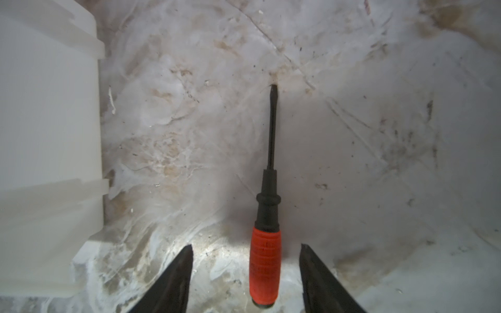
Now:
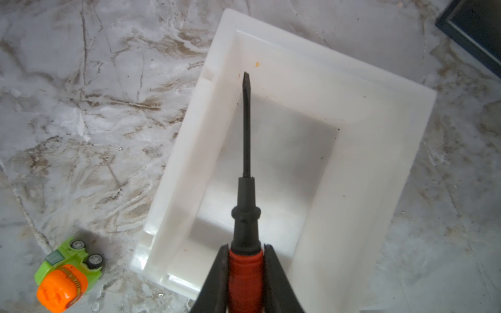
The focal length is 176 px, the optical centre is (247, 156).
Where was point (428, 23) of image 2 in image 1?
out of view
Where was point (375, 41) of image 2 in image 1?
out of view
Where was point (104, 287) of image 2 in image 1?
out of view
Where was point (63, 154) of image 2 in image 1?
out of view
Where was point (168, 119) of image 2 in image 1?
out of view
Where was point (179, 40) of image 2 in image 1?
out of view
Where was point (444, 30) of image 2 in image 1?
out of view
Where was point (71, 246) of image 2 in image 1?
out of view
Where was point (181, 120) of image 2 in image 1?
out of view
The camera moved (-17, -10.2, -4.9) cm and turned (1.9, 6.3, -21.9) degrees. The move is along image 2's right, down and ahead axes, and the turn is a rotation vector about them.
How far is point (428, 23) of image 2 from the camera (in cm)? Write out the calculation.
In image 1: out of view, so can't triangulate
Depth ≈ 17.0 cm
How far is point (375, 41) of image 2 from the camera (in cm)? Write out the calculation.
In image 1: out of view, so can't triangulate
Depth ≈ 17.1 cm
